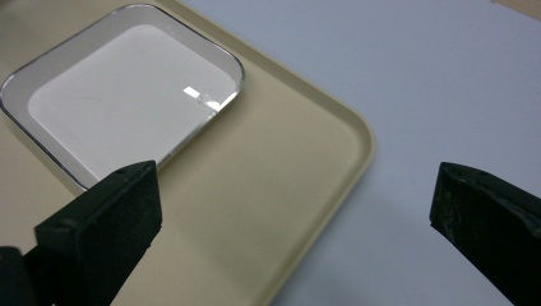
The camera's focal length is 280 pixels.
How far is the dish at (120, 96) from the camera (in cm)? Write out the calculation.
True size ≈ 16.5 cm
Opposite edges: (48, 155), (187, 27)
Size in pixels = √((187 − 48)² + (155 − 27)²) = 189 px
Depth = focal length × true size / size in pixels = 280 × 16.5 / 189 = 24.4 cm
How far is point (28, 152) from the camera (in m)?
0.211
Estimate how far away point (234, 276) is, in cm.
17.8
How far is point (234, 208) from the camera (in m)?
0.197
